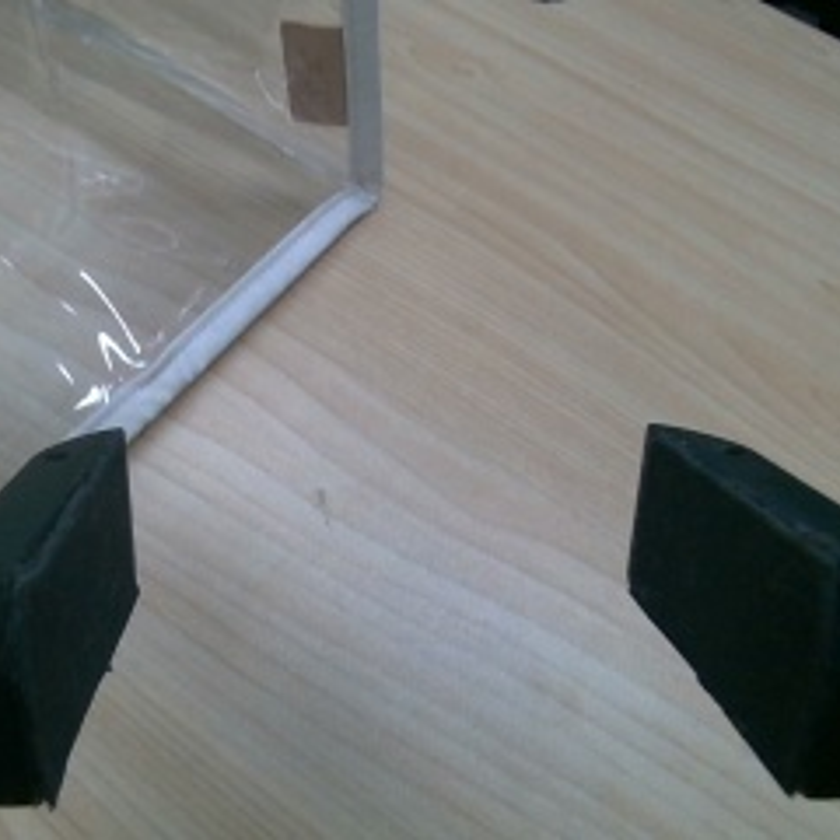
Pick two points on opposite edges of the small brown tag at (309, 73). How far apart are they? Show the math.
Actual size ≈ 1.8 cm
Opposite edges: (285, 73), (344, 73)
Size in pixels = 344 - 285 = 59 px
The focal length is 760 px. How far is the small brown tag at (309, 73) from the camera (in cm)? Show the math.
Distance from the camera = focal length × actual size / size in pixels = 760 × 1.8 / 59 = 23.2 cm
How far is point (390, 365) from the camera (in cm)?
21.9
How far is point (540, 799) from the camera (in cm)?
16.6
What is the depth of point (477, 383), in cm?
22.2
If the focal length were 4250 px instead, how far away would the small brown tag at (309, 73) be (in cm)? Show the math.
Distance from the camera = focal length × actual size / size in pixels = 4250 × 1.8 / 59 = 129.7 cm
